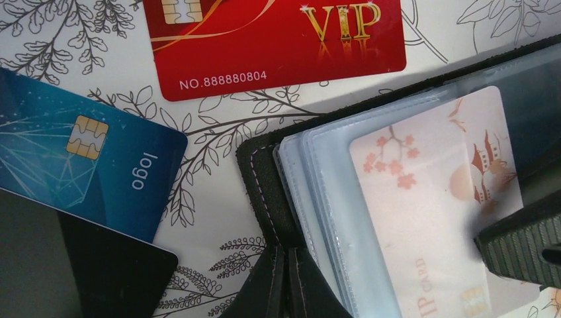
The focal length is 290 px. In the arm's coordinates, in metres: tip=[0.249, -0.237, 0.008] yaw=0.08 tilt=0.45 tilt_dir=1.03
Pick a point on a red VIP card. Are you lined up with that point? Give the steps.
Red VIP card: pixel (234, 46)
Going straight down, the gripper lands at: (287, 261)
Gap right in the picture ≈ -0.015 m
Gap up in the picture ≈ 0.069 m
Picture right, in the arm's axes = (cos(yaw), sin(yaw)) = (cos(0.08), sin(0.08)) = (0.997, 0.080)
Picture up, in the arm's axes = (-sin(yaw), cos(yaw)) = (-0.080, 0.997)
Move = gap right · picture right + gap up · picture up = -0.015 · (0.997, 0.080) + 0.069 · (-0.080, 0.997) = (-0.020, 0.068) m
New position = tip + move = (0.249, -0.237) + (-0.020, 0.068) = (0.229, -0.169) m
Distance to move = √((-0.020)² + 0.068²) = 0.071 m
Lined up (within 0.02 m)? 0.071 ≥ 0.02, so no
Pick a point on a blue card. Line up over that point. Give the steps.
Blue card: pixel (90, 159)
Going straight down, the gripper lands at: (287, 261)
Gap right in the picture ≈ -0.057 m
Gap up in the picture ≈ 0.036 m
Picture right, in the arm's axes = (cos(yaw), sin(yaw)) = (cos(0.08), sin(0.08)) = (0.997, 0.080)
Picture up, in the arm's axes = (-sin(yaw), cos(yaw)) = (-0.080, 0.997)
Move = gap right · picture right + gap up · picture up = -0.057 · (0.997, 0.080) + 0.036 · (-0.080, 0.997) = (-0.060, 0.031) m
New position = tip + move = (0.249, -0.237) + (-0.060, 0.031) = (0.189, -0.206) m
Distance to move = √((-0.060)² + 0.031²) = 0.068 m
Lined up to begin with (within 0.02 m)? 0.068 ≥ 0.02, so no
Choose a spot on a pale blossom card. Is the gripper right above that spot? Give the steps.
Pale blossom card: pixel (433, 161)
Going straight down, the gripper lands at: (287, 261)
Gap right in the picture ≈ 0.052 m
Gap up in the picture ≈ 0.031 m
Picture right, in the arm's axes = (cos(yaw), sin(yaw)) = (cos(0.08), sin(0.08)) = (0.997, 0.080)
Picture up, in the arm's axes = (-sin(yaw), cos(yaw)) = (-0.080, 0.997)
Move = gap right · picture right + gap up · picture up = 0.052 · (0.997, 0.080) + 0.031 · (-0.080, 0.997) = (0.049, 0.035) m
New position = tip + move = (0.249, -0.237) + (0.049, 0.035) = (0.298, -0.202) m
Distance to move = √(0.049² + 0.035²) = 0.060 m
Lined up (within 0.02 m)? 0.060 ≥ 0.02, so no
